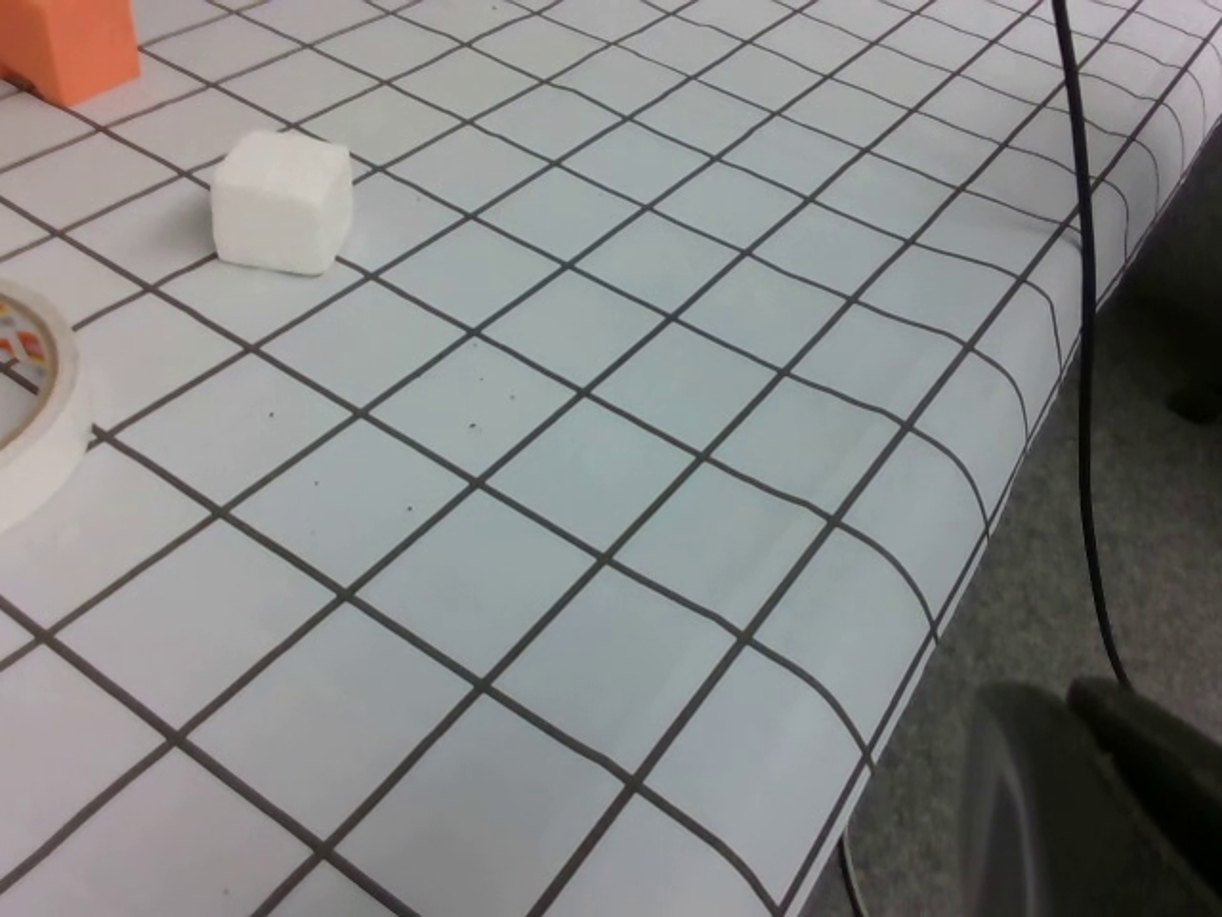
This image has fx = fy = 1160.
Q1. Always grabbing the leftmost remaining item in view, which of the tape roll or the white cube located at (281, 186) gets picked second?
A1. the white cube

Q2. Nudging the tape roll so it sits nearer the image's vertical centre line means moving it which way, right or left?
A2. right

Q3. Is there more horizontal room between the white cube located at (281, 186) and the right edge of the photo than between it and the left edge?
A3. yes

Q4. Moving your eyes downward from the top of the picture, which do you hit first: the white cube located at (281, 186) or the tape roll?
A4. the white cube

